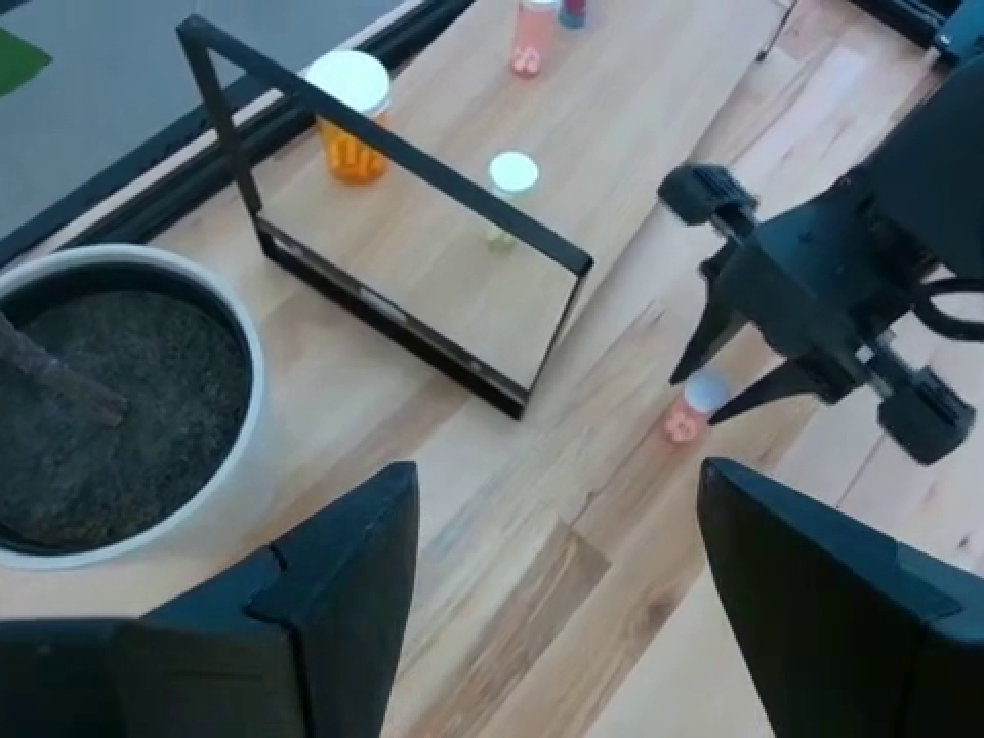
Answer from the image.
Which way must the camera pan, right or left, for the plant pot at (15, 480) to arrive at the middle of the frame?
left
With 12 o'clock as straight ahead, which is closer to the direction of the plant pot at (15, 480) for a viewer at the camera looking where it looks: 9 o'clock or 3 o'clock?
9 o'clock
